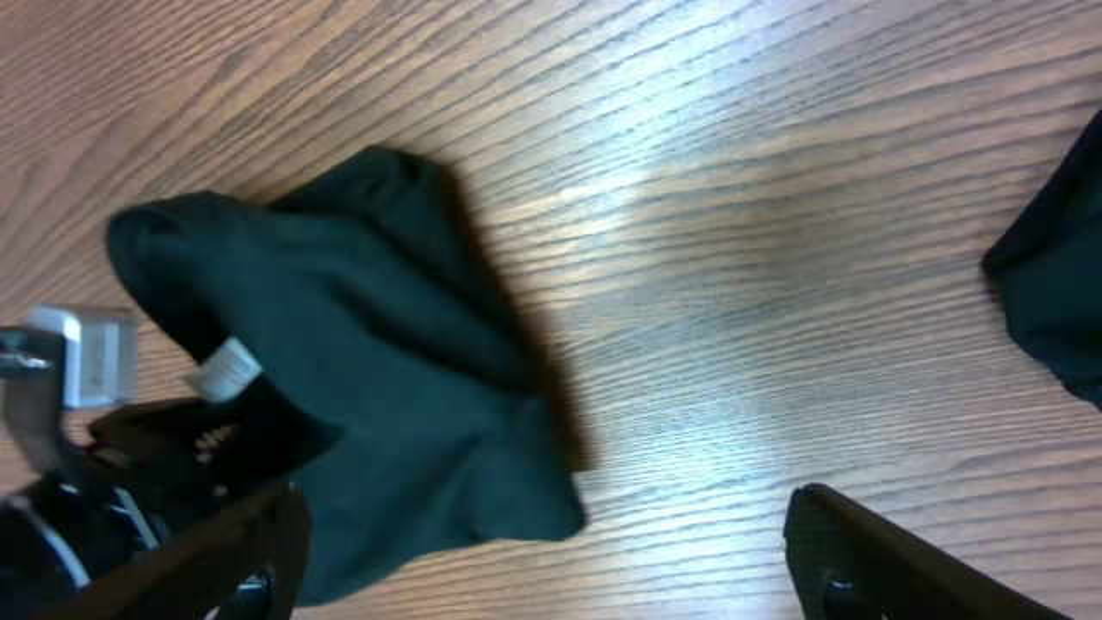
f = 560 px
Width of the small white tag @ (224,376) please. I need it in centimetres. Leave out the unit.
3.2
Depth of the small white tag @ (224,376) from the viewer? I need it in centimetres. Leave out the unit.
27.7
